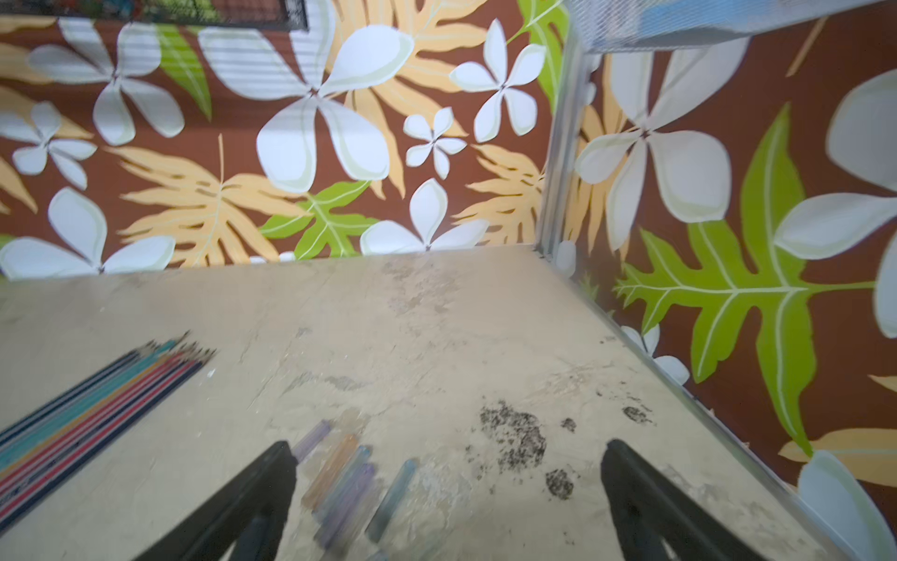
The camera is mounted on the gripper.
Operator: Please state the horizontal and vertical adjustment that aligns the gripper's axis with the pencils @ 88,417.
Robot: Shift 0.283m left and 0.113m down.
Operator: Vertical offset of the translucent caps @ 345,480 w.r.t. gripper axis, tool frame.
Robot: Around 0.118m down, I think.
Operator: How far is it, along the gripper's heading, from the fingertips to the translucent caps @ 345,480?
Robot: Still 0.069m.
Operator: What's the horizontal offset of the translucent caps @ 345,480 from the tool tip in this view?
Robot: Should be 0.069m left.
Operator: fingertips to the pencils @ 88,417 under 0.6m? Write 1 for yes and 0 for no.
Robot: 1
